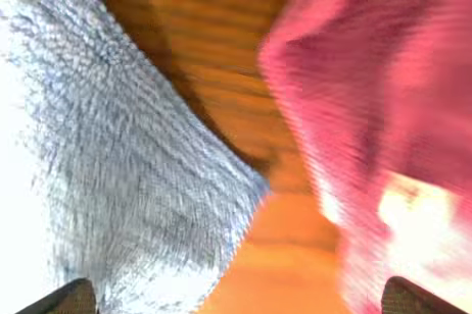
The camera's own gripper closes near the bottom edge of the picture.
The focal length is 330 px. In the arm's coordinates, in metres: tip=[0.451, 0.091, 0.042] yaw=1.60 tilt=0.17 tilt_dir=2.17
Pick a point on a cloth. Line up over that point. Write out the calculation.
Cloth: pixel (63, 174)
Where the gripper would land: (217, 227)
Gap right in the image ≈ -0.057 m
Gap up in the image ≈ 0.026 m
Image right, in the arm's axes = (cos(yaw), sin(yaw)) = (cos(1.60), sin(1.60)) = (-0.029, 1.000)
Image up, in the arm's axes = (-sin(yaw), cos(yaw)) = (-1.000, -0.029)
Move = gap right × image right + gap up × image up = -0.057 × (-0.029, 1.000) + 0.026 × (-1.000, -0.029) = (-0.024, -0.058) m
Goal = tip + move = (0.451, 0.091) + (-0.024, -0.058) = (0.427, 0.033) m
Length of the move = √((-0.024)² + (-0.058)²) = 0.063 m
Already lined up (within 0.02 m)? 0.063 ≥ 0.02, so no
